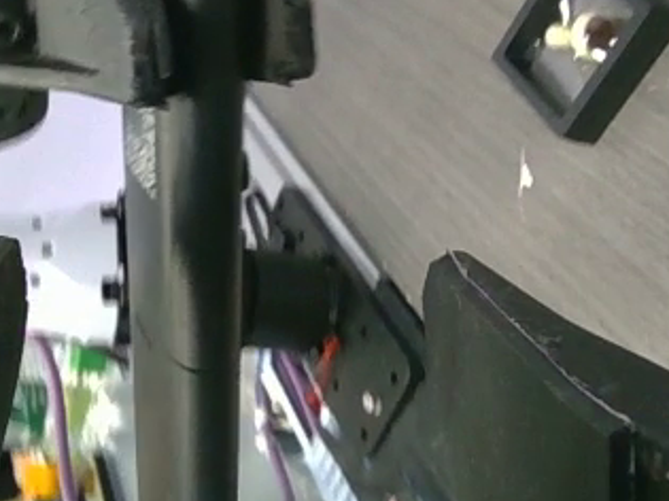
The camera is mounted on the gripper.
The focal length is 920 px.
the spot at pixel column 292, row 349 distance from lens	0.55 m.
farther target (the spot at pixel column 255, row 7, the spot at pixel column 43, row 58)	The spot at pixel column 43, row 58.
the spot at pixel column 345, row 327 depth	0.55 m.
